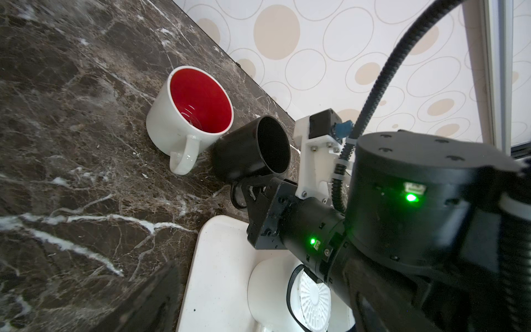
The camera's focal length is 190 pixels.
You're looking through the wrist camera. How would you move to aim straight at the red-lined white mug at [205, 109]?
Answer:
left by 8.0 cm; up by 3.6 cm
Please report the left/right offset of the handle at [181, 160] from the gripper.
Answer:
left by 8.7 cm
How much more forward travel do the fingers need to be level with the black mug at [251, 151]?
Answer:
15.6 cm
Which way is the black mug at [251, 151], left or right of the gripper jaws?
Answer:
left
What's the z-distance of the red-lined white mug at [205, 109] from the camera?
Answer:
26.8 cm
How far forward of the tool tip is the handle at [181, 160], along the tool axis?
Answer:
12.3 cm
